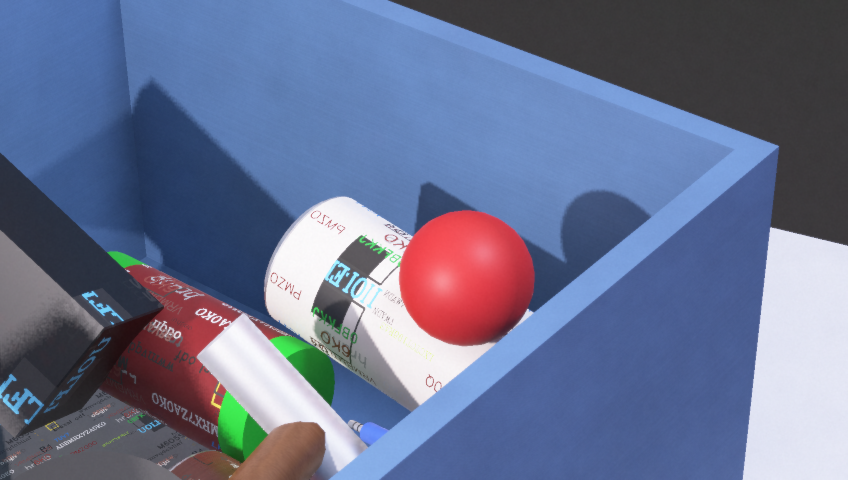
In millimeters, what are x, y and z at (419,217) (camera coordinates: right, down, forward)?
(-2, -11, 1009)

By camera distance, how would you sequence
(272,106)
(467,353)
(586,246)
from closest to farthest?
1. (467,353)
2. (586,246)
3. (272,106)

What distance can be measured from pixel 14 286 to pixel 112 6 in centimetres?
24.1

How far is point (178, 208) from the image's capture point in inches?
44.63

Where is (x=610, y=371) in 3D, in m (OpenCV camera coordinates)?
(0.074, 0.052, 0.808)

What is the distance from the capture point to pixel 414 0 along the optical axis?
2.94m

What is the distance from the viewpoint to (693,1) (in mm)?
2928

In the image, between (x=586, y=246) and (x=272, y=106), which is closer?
(x=586, y=246)

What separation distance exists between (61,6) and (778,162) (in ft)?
5.43

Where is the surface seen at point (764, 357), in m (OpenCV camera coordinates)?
(0.184, 0.063, 1.099)

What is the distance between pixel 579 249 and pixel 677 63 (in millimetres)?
1871

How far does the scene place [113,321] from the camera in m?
0.89

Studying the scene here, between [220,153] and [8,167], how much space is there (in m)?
0.17

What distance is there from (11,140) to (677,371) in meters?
0.39

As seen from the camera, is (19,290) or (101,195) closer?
(19,290)

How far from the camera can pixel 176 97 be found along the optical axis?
42.84 inches

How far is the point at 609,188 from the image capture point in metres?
0.92

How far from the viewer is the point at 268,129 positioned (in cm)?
105.1

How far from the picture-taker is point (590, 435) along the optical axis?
814 mm

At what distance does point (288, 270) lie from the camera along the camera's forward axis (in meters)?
0.91

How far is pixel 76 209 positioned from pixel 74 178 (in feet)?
0.06

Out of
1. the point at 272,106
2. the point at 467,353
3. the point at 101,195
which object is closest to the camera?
the point at 467,353
